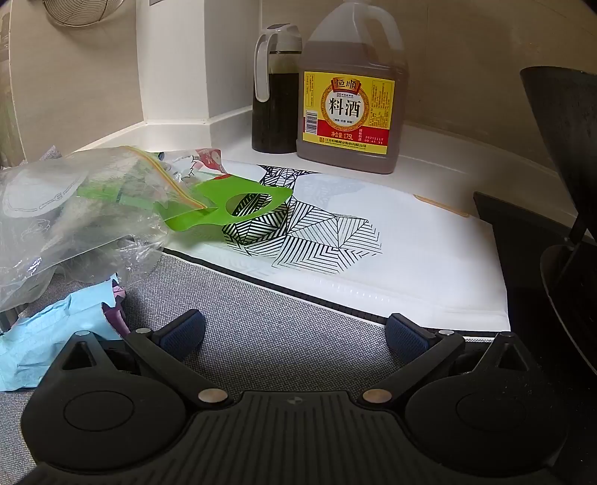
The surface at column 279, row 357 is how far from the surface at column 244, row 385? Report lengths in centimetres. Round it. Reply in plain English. Looks like 2 cm.
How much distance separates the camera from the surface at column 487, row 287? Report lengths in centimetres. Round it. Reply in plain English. I'd say 17 cm.
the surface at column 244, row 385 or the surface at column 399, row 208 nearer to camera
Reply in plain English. The surface at column 244, row 385, I think.
